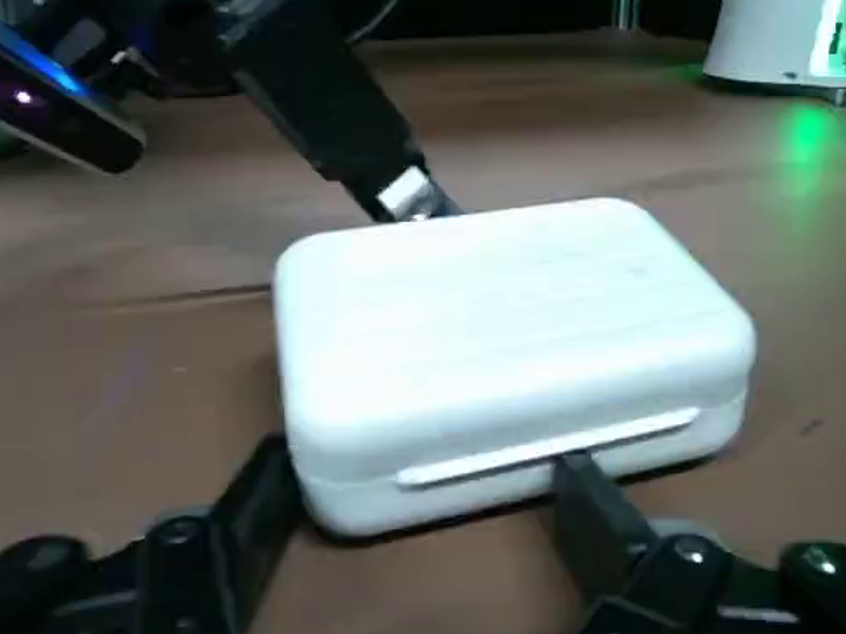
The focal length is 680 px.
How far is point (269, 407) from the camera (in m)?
0.191
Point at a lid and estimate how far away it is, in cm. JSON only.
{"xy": [491, 336], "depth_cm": 15.0}
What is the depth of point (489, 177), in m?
0.399
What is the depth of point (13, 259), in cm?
29.5
